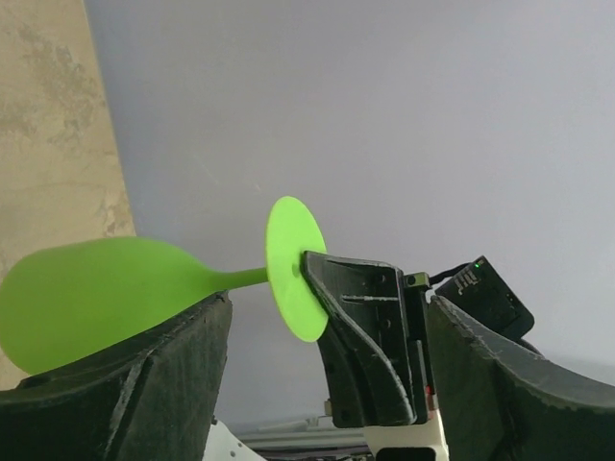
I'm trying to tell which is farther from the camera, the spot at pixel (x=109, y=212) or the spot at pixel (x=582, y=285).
spot at pixel (x=582, y=285)
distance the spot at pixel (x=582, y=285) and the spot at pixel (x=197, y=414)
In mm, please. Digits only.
765
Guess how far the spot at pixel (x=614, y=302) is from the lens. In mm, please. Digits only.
683
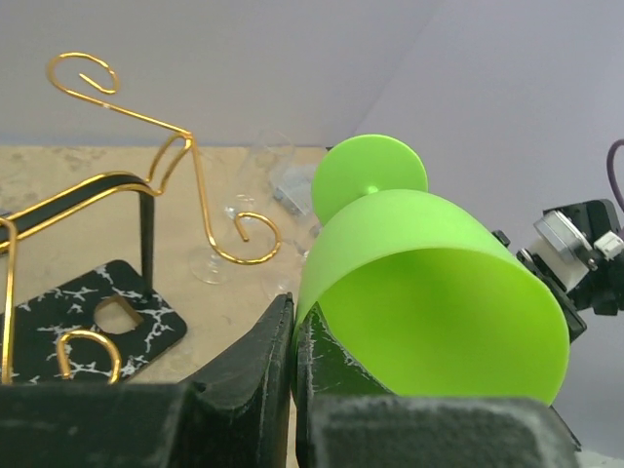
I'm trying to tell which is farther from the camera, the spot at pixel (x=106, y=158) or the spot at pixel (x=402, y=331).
spot at pixel (x=106, y=158)
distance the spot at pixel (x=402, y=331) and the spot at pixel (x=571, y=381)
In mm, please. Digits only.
793
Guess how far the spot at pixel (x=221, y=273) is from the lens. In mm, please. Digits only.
645
